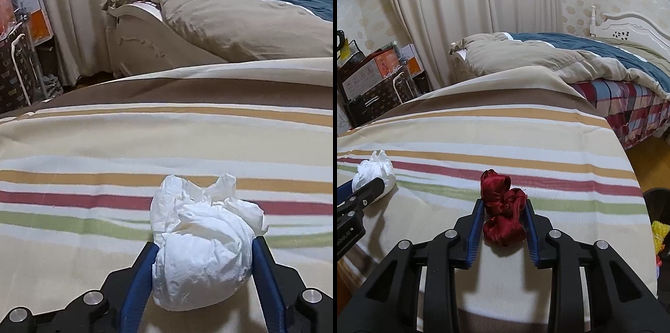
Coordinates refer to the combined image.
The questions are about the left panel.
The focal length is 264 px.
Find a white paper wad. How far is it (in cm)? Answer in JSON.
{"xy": [202, 259], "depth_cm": 9.6}
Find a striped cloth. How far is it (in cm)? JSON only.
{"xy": [29, 237], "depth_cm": 14.3}
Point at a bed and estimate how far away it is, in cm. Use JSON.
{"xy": [286, 18], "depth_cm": 37.5}
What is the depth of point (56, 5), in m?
1.170
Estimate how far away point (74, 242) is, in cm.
14.3
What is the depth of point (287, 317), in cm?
6.8
